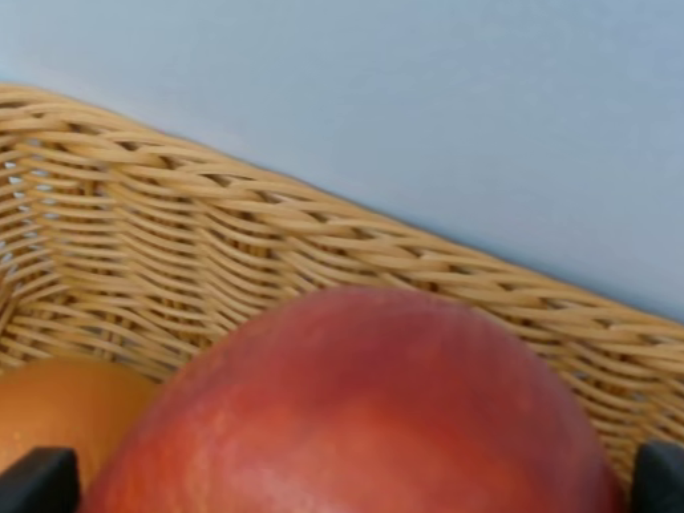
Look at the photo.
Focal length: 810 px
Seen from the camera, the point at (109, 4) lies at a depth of 19.4 cm.
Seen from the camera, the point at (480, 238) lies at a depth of 21.7 cm.
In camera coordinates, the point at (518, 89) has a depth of 17.1 cm.
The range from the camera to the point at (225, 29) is 18.7 cm.
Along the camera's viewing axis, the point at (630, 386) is 19.2 cm out.
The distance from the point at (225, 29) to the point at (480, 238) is 8.4 cm.
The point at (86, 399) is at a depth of 18.9 cm.
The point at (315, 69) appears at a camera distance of 18.8 cm.
